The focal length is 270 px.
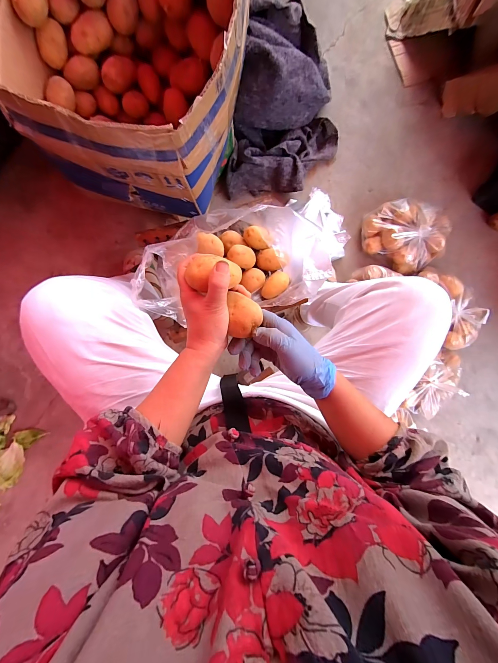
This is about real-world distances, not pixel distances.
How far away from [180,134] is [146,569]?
471 mm

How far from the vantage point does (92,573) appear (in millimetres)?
192

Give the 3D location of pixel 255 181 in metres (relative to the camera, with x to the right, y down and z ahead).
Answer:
(0.022, -0.490, 0.878)

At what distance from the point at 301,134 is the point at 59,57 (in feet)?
2.04

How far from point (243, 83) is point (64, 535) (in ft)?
3.09

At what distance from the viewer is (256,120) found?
751 mm

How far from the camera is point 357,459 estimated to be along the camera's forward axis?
1.164 feet

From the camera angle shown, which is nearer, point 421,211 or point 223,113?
point 223,113

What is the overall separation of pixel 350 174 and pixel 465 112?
388 mm

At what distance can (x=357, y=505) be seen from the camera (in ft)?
0.77

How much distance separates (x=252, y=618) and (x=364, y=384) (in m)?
0.33

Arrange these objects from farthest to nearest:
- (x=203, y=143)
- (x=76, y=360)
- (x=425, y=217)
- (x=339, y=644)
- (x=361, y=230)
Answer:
1. (x=361, y=230)
2. (x=425, y=217)
3. (x=203, y=143)
4. (x=76, y=360)
5. (x=339, y=644)

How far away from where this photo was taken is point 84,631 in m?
0.16

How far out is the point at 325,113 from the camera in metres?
0.88

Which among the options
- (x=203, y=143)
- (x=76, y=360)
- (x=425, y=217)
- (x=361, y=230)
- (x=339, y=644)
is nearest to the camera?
(x=339, y=644)

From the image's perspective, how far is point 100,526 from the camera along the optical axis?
0.730 ft

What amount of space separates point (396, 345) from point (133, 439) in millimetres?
379

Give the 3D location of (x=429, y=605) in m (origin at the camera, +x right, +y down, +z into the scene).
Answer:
(0.113, 0.173, 0.169)

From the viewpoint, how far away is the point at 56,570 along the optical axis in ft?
0.63

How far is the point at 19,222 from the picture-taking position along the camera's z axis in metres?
0.87

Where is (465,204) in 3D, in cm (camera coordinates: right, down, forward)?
(70.9, -41.7, 87.8)

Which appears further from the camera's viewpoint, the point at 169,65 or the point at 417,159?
the point at 417,159

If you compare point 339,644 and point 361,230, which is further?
point 361,230
